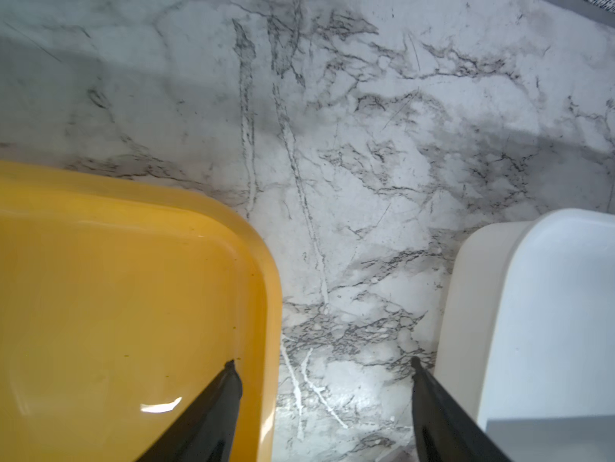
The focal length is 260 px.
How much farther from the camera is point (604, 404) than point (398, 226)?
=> 6.8 cm.
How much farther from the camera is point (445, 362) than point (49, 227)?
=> 4.2 cm.
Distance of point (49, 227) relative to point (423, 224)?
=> 26.1 cm.
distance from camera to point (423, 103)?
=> 20.7 cm.
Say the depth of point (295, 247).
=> 19.8 cm.
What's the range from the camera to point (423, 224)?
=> 21.5 cm.
